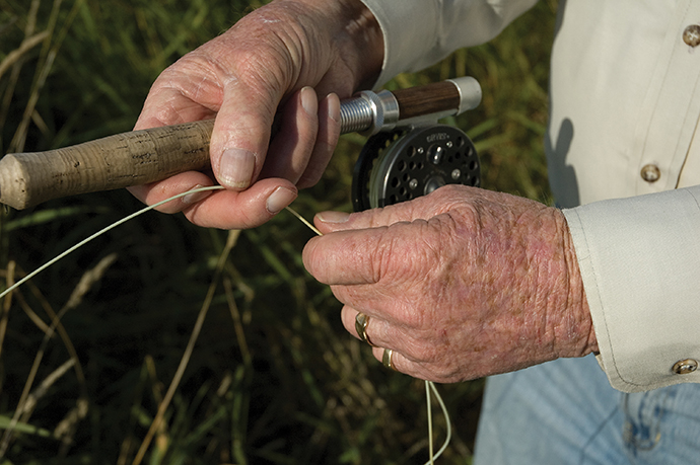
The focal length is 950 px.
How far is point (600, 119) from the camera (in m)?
0.590
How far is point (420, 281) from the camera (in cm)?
48.0
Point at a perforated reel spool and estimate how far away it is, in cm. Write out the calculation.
Pixel: (412, 165)
Edges: (353, 181), (474, 148)
Apparent span = sqrt((474 - 353)**2 + (181 - 148)**2) = 125 px
Real span ~ 7.4 cm
Depth = focal length * real span / apparent span = 950 * 7.4 / 125 = 56.2 cm
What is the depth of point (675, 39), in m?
0.535
